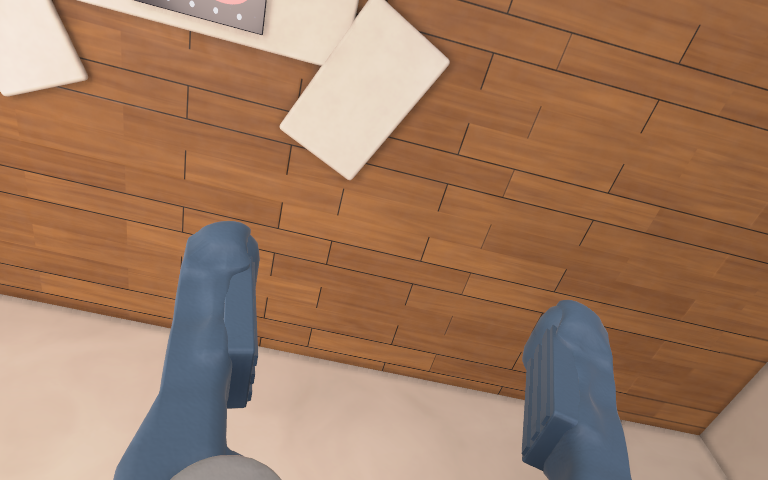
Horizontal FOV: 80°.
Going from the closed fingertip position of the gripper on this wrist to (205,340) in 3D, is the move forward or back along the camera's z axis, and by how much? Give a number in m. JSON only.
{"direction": "back", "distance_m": 0.040}

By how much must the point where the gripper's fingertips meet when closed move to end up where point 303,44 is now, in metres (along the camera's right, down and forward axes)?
(-0.222, -0.543, 1.126)

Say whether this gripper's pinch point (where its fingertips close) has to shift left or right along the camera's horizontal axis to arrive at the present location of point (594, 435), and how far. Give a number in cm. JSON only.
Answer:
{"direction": "right", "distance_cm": 3.5}

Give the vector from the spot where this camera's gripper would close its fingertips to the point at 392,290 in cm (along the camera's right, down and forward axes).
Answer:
(2.7, 16.9, 155.0)

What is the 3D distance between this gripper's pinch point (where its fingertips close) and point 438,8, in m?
1.263

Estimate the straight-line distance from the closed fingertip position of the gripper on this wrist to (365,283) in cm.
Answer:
154.6

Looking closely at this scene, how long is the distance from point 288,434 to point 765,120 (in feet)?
5.719

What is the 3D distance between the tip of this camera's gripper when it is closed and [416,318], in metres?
1.641

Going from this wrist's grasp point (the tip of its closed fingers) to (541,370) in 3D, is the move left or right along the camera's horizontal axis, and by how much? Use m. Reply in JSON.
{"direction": "right", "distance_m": 0.033}

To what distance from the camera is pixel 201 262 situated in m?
0.098

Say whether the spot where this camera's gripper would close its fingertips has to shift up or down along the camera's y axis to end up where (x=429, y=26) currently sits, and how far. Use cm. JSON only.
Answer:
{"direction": "up", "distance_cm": 58.5}

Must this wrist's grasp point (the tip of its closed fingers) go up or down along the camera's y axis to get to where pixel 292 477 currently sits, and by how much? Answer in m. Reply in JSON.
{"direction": "down", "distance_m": 0.712}

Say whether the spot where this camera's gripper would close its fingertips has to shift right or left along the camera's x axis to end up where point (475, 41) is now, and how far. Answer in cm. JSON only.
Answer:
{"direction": "right", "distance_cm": 24.4}

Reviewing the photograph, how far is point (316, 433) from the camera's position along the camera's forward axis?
156.0cm

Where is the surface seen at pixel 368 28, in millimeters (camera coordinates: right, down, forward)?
(-41, -558, 1218)

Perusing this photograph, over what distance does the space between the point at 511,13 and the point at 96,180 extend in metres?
1.350

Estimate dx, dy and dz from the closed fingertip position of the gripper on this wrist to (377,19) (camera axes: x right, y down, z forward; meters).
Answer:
(-0.021, -0.591, 1.084)

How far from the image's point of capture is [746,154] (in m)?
1.388

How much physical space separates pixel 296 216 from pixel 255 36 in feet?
1.818

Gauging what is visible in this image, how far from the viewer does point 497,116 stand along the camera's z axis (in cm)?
135.0
